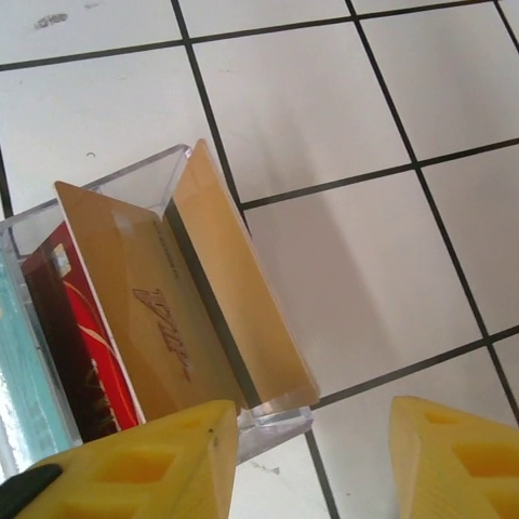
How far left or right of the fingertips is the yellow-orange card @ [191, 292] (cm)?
left: 4.2
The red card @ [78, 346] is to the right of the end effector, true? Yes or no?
no
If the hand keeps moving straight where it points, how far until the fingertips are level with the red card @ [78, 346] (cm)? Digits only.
4.4
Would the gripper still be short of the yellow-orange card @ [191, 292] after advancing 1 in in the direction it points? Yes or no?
yes
